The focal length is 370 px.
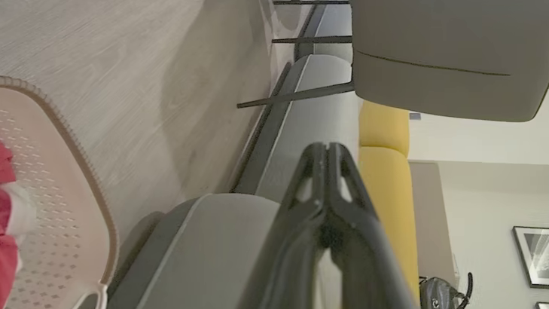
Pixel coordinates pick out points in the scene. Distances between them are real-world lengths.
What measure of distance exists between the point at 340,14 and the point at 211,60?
4.509 feet

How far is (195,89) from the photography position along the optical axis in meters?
1.00

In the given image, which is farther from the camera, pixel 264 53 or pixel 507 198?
pixel 507 198

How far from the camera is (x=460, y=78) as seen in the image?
93.4 centimetres

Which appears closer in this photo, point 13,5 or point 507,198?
point 13,5

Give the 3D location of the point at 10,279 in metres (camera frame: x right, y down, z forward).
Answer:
(-0.306, 0.143, 0.490)

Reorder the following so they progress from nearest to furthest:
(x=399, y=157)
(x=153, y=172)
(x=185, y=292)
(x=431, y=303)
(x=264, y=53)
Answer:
(x=185, y=292)
(x=153, y=172)
(x=264, y=53)
(x=431, y=303)
(x=399, y=157)

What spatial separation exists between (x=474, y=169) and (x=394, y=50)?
81.65 inches

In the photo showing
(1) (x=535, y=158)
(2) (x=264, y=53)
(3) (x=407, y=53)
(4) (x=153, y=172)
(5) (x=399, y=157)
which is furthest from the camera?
(1) (x=535, y=158)

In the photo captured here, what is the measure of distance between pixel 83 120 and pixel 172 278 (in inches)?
11.94

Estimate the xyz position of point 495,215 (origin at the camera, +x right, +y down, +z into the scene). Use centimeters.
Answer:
(165.5, 46.9, 259.6)

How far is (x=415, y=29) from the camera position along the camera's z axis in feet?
2.98

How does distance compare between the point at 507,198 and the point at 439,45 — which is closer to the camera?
the point at 439,45

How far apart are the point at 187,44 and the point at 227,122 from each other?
0.33 m

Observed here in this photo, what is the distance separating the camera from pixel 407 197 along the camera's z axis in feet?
6.69

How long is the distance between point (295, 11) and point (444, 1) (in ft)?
3.81

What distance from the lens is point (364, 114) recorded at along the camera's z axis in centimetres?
237.0

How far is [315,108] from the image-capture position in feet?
4.84

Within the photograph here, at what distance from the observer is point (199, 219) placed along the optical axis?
2.484 ft

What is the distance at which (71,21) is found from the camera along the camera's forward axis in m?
0.61

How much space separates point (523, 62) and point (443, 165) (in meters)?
1.96

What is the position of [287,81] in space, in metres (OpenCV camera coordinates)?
(0.057, -0.339, 1.664)

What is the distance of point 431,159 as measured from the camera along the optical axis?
263.2 cm
